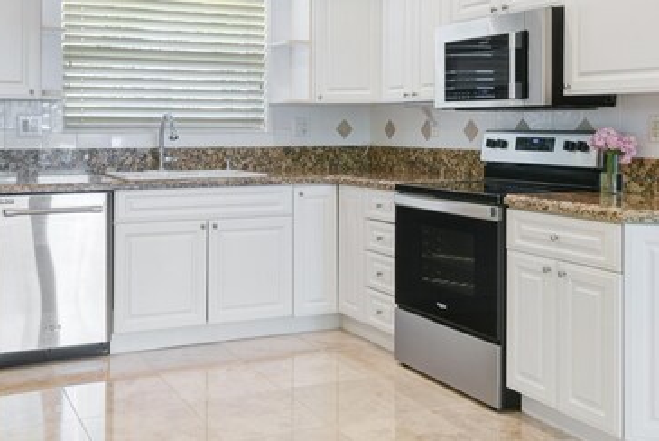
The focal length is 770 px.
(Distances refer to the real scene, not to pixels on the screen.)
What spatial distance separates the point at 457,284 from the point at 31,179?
2231 millimetres

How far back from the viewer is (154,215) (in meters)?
3.93

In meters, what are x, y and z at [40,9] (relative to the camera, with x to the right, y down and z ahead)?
(-1.50, -1.09, 3.84)

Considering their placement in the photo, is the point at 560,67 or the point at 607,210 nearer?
the point at 607,210

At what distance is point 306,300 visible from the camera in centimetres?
441

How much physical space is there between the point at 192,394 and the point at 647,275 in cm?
189

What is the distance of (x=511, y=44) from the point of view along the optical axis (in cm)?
347

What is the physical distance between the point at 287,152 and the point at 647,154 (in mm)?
2222

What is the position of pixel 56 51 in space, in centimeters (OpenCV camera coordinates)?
(-152, -94, 416)

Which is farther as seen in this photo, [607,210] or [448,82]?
[448,82]

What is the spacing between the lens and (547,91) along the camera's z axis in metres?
3.36

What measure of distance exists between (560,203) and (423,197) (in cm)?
79

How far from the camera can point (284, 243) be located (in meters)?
4.30

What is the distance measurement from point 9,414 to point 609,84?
108 inches

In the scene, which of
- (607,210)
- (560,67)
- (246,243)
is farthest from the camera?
(246,243)

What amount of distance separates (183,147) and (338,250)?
1.12m

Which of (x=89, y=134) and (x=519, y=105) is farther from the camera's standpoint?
(x=89, y=134)

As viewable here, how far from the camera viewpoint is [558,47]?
3.37 meters

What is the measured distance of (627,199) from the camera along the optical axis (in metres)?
3.10

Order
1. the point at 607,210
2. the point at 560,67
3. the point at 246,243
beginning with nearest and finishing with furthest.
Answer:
the point at 607,210 < the point at 560,67 < the point at 246,243

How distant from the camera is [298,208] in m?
4.33

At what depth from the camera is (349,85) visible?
462cm

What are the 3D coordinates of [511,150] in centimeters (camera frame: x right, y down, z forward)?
(89, -35, 390)
